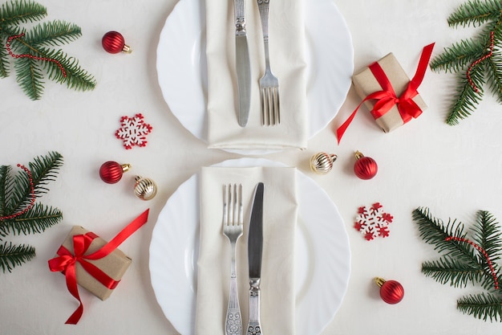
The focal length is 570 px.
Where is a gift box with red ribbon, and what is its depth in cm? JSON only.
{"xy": [93, 262], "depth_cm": 69.9}
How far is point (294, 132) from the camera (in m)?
0.684
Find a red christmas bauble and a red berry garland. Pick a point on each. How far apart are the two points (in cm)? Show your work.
Red christmas bauble: at (112, 171), depth ≈ 70.6 cm
Red berry garland: at (479, 61), depth ≈ 71.3 cm
Gap in the image plane ≈ 48.0 cm
Depth gap = 71.3 - 70.6 = 0.7 cm
Straight-line distance = √(gap in the image plane² + depth gap²) = √(48.0² + 0.7²) = 48.0 cm
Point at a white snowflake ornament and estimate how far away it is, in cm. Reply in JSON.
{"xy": [373, 222], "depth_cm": 71.4}
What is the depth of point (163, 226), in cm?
69.3
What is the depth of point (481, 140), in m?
0.725
